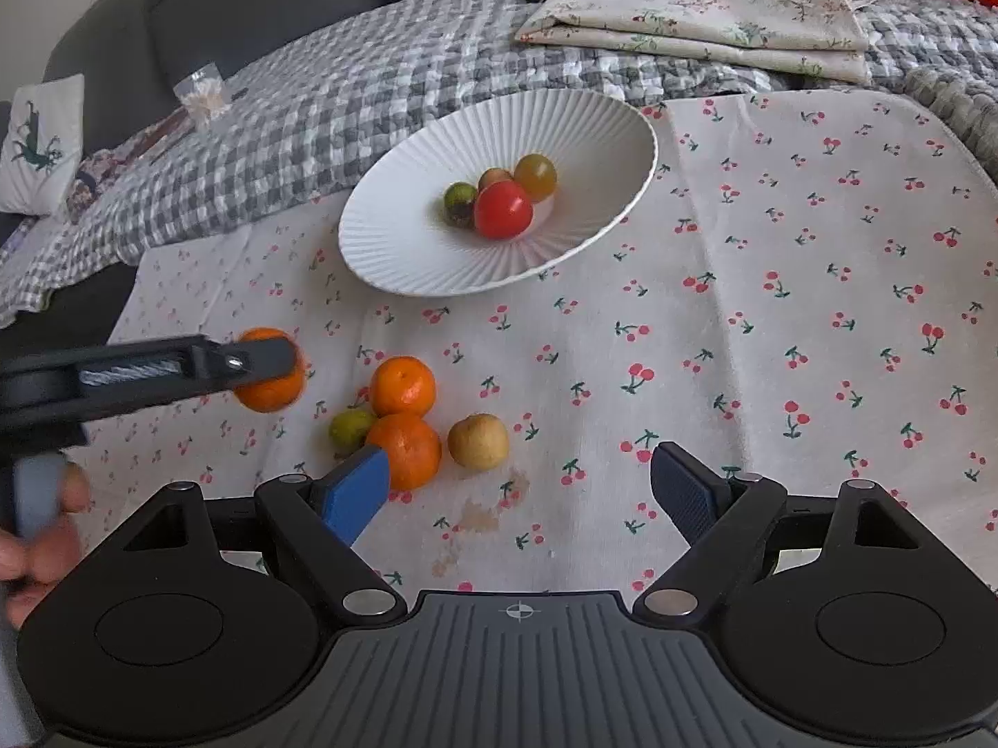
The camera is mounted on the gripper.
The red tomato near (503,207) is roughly 3.7 cm across.
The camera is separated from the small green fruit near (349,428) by 24.9 cm.
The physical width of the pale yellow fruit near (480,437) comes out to 2.8 cm.
